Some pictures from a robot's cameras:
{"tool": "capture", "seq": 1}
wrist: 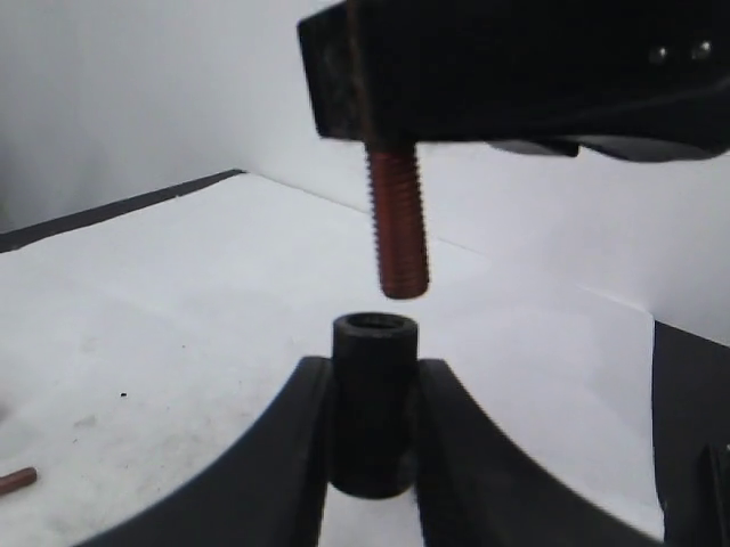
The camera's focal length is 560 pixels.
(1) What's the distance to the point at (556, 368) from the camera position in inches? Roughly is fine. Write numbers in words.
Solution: Twenty-one inches
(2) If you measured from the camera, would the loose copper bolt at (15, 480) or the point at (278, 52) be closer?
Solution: The loose copper bolt at (15, 480)
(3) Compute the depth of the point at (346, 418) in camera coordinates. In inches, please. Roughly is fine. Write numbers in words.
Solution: Four inches
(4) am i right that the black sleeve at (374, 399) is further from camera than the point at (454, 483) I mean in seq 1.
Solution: Yes
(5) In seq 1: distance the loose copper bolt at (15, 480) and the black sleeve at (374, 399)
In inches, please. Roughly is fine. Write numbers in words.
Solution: Twelve inches
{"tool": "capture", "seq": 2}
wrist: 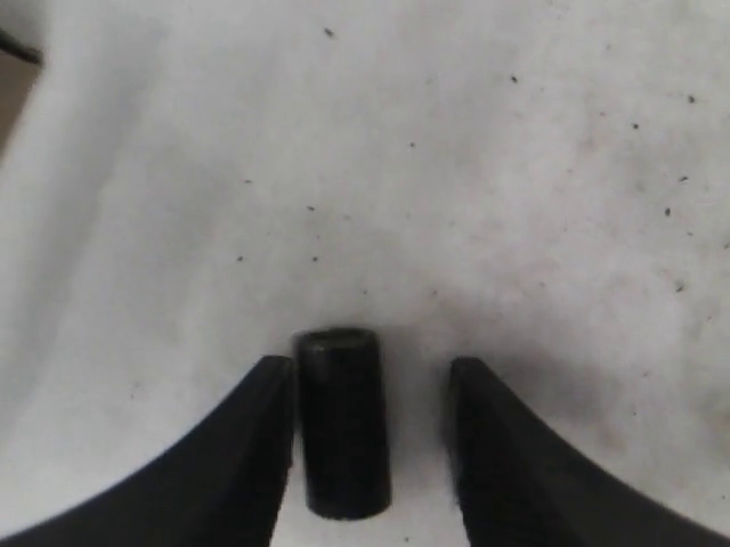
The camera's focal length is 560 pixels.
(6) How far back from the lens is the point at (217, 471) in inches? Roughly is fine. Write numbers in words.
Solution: Three inches
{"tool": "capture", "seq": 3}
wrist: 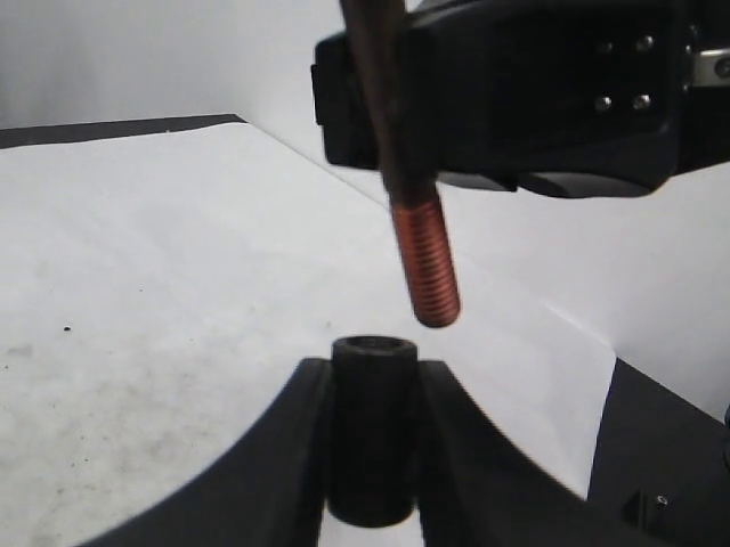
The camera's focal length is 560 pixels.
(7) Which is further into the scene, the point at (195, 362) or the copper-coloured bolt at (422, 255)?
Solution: The point at (195, 362)
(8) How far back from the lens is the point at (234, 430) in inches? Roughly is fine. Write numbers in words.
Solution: Fourteen inches
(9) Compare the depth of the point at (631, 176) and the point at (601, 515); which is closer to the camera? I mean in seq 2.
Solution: The point at (601, 515)
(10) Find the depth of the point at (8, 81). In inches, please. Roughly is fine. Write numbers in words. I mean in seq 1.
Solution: Forty inches
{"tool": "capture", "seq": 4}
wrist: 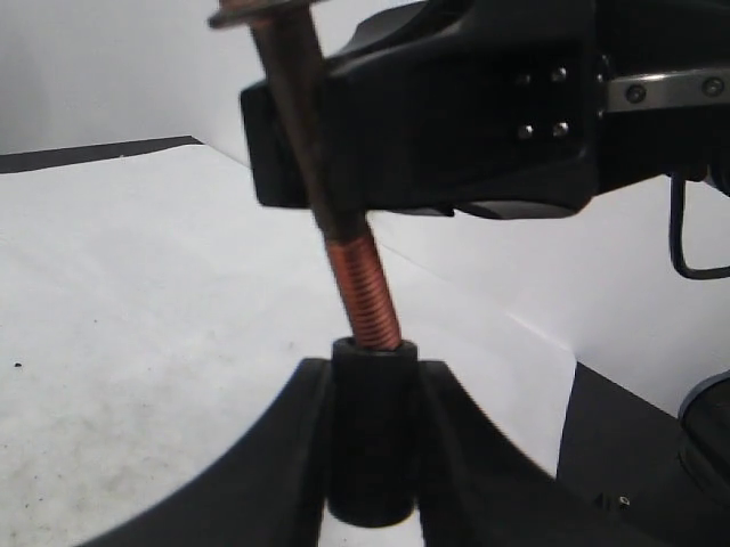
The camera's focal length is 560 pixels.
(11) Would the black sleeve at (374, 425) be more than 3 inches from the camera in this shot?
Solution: Yes
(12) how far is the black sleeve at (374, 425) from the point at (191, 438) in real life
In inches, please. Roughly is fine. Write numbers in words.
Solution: Twelve inches
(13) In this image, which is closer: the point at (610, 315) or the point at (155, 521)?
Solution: The point at (155, 521)
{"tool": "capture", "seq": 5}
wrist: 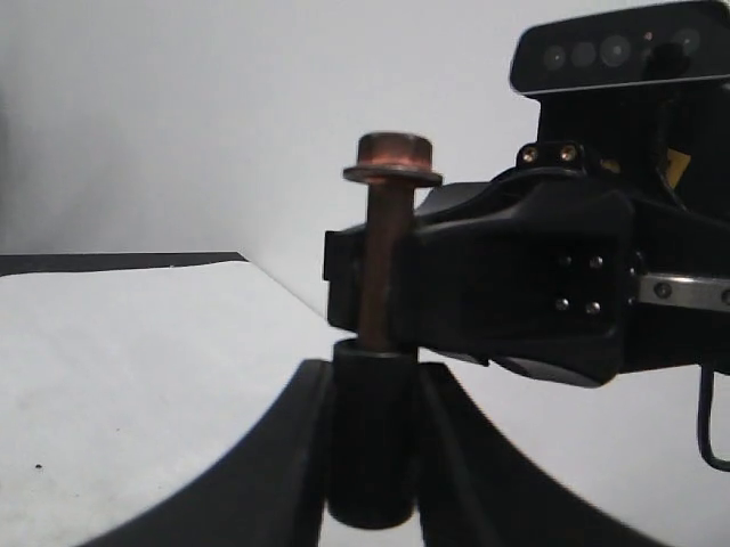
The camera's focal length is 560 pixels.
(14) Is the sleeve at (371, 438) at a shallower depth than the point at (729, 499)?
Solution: Yes
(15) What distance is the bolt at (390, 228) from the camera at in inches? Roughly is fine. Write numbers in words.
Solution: Four inches
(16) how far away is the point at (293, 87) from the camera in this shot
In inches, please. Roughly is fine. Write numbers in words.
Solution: Thirty-three inches
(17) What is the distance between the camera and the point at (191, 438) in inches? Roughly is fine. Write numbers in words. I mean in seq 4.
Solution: Fifteen inches
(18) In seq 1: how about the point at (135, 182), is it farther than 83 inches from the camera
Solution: No
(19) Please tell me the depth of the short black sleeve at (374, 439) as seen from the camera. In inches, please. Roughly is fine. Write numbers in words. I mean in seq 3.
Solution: Four inches
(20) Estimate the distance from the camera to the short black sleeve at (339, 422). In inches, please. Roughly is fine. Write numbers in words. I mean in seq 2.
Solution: Four inches
